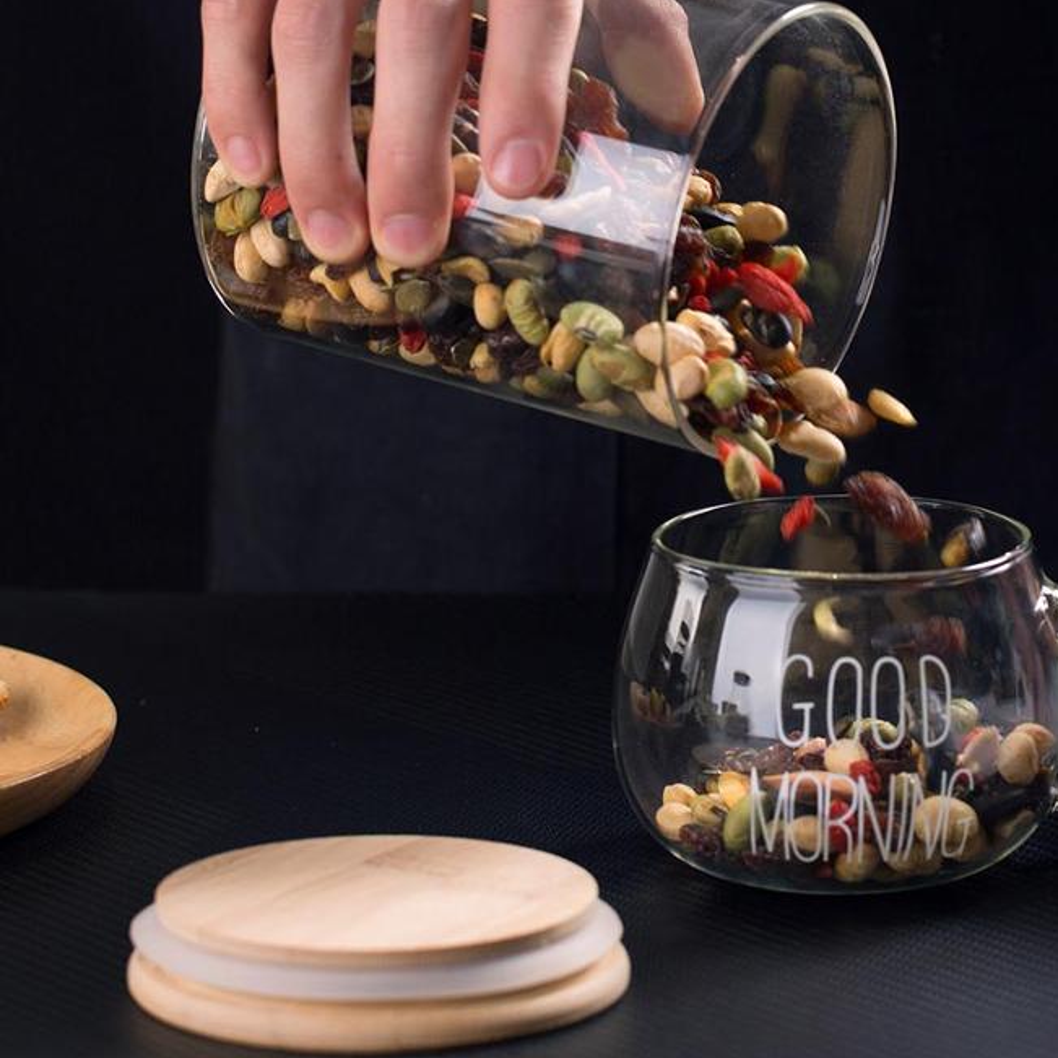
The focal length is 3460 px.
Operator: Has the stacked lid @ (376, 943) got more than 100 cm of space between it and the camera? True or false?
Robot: False
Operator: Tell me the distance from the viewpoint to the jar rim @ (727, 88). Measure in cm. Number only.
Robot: 74.5
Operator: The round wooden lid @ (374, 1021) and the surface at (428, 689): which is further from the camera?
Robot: surface at (428, 689)
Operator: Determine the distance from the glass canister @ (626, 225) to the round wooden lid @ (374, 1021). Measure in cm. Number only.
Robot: 17.5
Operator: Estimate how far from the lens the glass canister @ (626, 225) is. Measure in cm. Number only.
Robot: 73.8
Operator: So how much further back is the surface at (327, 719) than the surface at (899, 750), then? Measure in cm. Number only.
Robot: 13.3
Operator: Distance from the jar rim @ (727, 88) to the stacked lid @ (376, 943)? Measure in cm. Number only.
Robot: 19.6
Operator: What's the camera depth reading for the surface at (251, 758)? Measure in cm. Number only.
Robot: 84.0
